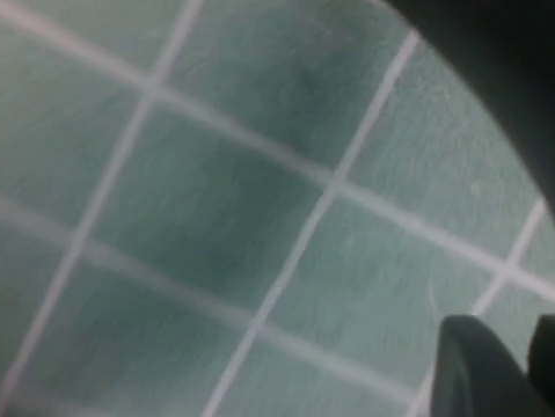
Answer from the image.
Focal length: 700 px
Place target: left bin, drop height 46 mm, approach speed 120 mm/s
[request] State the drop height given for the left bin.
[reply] The drop height for the left bin is 46 mm.
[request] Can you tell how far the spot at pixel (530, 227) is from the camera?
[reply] roughly 157 millimetres
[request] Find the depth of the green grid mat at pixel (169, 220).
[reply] roughly 152 millimetres
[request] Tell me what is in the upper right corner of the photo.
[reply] It is a dark, smooth object with a curved edge, only partly in view.
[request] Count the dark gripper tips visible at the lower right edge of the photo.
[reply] There are two dark gripper tips.
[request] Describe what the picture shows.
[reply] A close, slightly blurry view of a green surface with a grid of pale lines, with a dark curved object at the upper right and dark gripper tips at the lower right.
